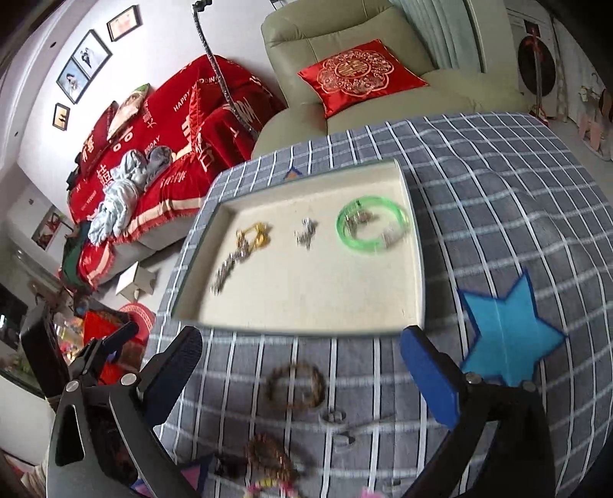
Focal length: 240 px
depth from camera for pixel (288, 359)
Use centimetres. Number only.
21.4
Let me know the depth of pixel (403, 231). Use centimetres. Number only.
23.3
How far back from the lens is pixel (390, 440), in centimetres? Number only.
13.6
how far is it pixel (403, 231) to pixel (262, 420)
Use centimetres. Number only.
23.9
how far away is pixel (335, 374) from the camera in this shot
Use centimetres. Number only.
18.9
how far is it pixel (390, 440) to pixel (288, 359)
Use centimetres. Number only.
12.3
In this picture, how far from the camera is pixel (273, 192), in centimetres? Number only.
33.9
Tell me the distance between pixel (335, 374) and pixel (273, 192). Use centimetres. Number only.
26.0
